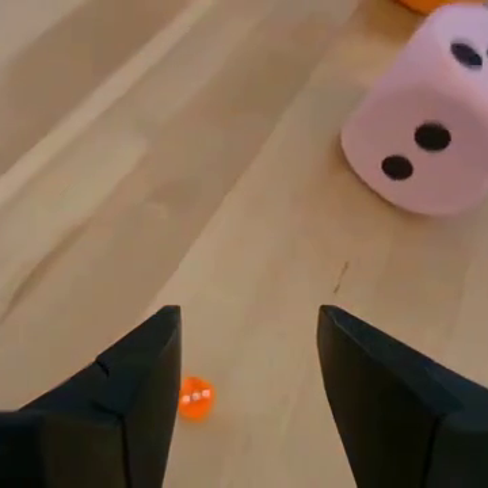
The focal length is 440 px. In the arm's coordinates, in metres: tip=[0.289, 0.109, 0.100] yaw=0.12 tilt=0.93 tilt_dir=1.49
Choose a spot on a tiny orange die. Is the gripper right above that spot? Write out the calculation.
Tiny orange die: at (194, 399)
Where the gripper would land: (178, 402)
Offset right in the image ≈ 0.006 m
Offset up in the image ≈ 0.001 m
Image right, in the arm's axes = (cos(yaw), sin(yaw)) = (cos(0.12), sin(0.12)) = (0.993, 0.120)
Image up, in the arm's axes = (-sin(yaw), cos(yaw)) = (-0.120, 0.993)
Move = offset right · image right + offset up · image up = 0.006 · (0.993, 0.120) + 0.001 · (-0.120, 0.993) = (0.006, 0.002) m
New position = tip + move = (0.289, 0.109) + (0.006, 0.002) = (0.295, 0.111) m
Distance to move = √(0.006² + 0.002²) = 0.006 m
Lined up (within 0.02 m)? 0.006 < 0.02, so yes
